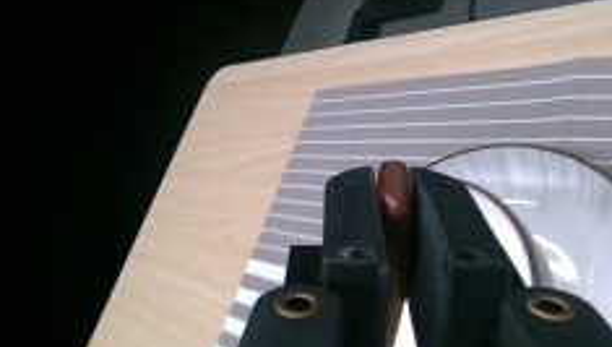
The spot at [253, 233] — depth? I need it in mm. 452
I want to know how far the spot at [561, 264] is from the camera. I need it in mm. 259
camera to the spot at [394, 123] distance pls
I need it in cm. 39.3
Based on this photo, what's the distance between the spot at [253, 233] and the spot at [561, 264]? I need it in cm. 25.1
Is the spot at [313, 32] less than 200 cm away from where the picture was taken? Yes
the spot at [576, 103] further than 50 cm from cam No
